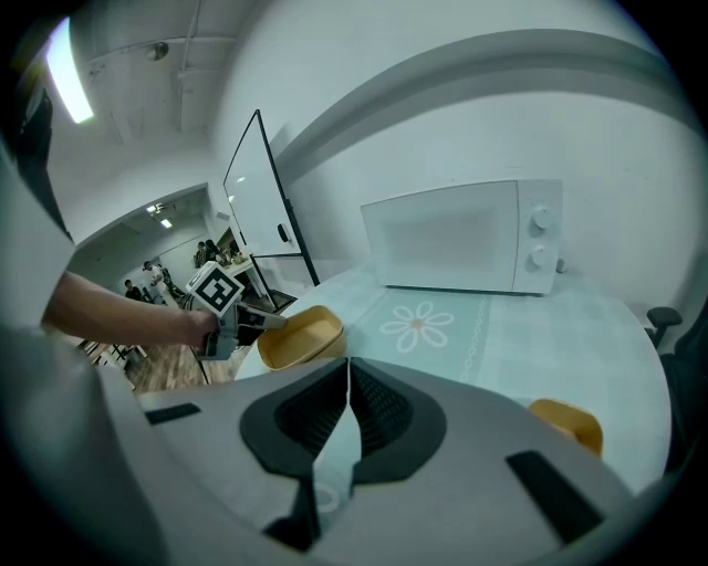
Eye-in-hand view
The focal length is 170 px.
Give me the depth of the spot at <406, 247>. 40.4 cm from the camera.
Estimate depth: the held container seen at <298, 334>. Roughly 36.4 cm from the viewpoint.
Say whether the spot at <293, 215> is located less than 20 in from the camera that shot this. No.
